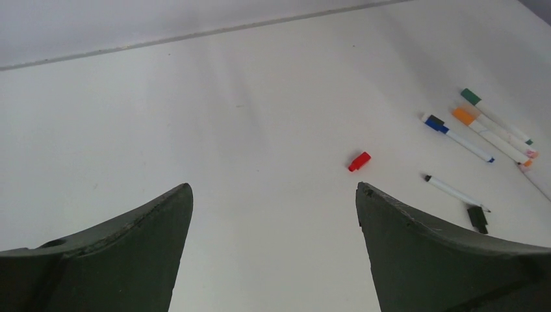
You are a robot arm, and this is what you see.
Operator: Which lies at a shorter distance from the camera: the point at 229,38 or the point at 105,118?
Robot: the point at 105,118
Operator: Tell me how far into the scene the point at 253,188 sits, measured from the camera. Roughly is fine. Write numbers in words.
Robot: three hundred sixty-two millimetres
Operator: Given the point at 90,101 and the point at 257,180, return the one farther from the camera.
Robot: the point at 90,101
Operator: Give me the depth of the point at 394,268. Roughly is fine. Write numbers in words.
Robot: one hundred two millimetres
